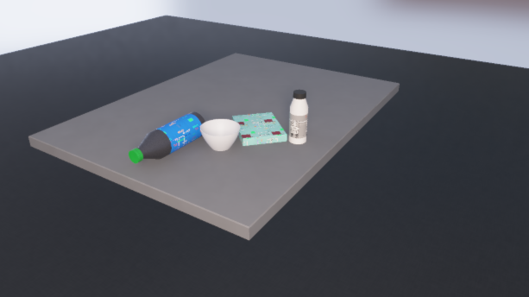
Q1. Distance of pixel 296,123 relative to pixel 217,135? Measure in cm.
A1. 18.9

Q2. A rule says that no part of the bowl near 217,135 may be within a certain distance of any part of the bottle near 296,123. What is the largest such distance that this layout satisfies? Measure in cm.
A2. 11.8

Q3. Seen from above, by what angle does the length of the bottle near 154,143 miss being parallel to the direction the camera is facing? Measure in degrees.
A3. 33

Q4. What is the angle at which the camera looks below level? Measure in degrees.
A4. 28

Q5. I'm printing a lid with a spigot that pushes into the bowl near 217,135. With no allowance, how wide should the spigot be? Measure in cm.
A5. 8.9

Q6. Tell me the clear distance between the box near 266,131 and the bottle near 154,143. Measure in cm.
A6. 7.8

